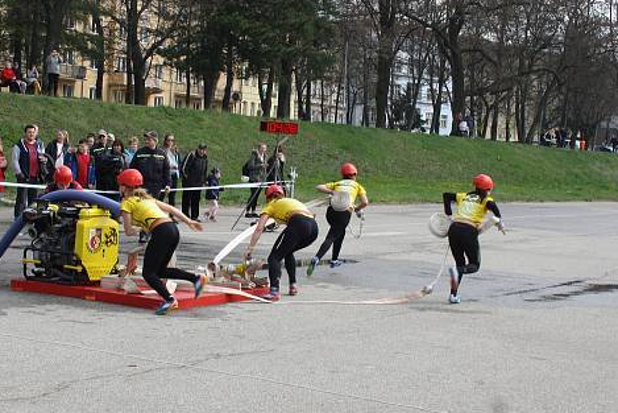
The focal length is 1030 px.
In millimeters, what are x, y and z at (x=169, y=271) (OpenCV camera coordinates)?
(-1523, 704, 11166)

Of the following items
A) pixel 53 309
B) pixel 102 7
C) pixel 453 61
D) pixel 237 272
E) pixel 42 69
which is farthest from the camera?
pixel 453 61

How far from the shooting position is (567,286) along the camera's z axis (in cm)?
1662

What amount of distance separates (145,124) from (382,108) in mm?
23439

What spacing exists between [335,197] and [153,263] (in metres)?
5.23

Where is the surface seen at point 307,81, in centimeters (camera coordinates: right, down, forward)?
(-8, -688, 5668)

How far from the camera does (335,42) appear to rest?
53691mm

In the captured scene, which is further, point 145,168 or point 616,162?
point 616,162

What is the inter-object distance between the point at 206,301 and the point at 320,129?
3979cm

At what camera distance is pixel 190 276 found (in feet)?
36.9

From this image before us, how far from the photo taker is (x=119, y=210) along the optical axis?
11607 mm

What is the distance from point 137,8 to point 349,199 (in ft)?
131

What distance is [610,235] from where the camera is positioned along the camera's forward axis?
29.9m

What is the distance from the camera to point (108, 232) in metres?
12.1

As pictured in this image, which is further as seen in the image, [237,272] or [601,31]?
[601,31]

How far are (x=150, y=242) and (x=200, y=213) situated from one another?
53.4 feet

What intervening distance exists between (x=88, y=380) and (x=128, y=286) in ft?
14.2

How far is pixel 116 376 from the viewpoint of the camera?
783cm

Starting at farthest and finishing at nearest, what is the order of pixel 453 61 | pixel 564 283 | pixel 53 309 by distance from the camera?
pixel 453 61
pixel 564 283
pixel 53 309

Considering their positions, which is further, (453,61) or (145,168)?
(453,61)

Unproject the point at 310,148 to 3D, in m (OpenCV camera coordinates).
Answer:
(0.05, -2.72, 48.36)

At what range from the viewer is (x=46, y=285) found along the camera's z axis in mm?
11969

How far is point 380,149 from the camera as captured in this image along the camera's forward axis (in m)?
53.8
